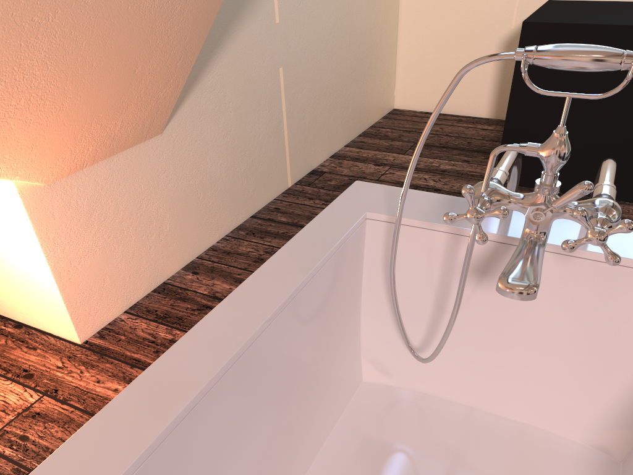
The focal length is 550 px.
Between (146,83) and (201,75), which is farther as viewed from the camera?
(201,75)

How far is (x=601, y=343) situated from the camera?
101 cm

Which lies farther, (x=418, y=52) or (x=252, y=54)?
(x=418, y=52)

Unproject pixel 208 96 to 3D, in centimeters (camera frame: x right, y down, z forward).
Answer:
(-42, -63, 211)

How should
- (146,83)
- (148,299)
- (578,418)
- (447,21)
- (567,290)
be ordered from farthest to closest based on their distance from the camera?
1. (447,21)
2. (148,299)
3. (146,83)
4. (578,418)
5. (567,290)

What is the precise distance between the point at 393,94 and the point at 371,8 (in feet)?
2.59

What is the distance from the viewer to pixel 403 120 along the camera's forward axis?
3.81 meters

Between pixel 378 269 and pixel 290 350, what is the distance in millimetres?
318

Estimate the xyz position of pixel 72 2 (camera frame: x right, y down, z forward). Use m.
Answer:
(-0.48, -0.51, 1.08)

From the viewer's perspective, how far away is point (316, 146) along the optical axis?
10.0 feet

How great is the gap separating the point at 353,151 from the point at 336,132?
16cm

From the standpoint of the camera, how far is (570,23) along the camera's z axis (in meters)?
2.33

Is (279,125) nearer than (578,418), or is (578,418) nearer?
(578,418)

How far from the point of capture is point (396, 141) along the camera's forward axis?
343 centimetres

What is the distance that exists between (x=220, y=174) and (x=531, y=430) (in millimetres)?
1625

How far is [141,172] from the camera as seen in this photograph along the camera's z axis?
1.89 m

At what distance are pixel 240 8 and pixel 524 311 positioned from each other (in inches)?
67.7

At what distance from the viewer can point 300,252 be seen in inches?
39.0

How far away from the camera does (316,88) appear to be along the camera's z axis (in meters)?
2.90

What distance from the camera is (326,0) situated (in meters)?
2.79

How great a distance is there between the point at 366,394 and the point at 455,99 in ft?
10.2

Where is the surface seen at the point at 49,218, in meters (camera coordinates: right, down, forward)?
(-0.78, -0.12, 1.60)

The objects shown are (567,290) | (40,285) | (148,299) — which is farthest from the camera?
(148,299)
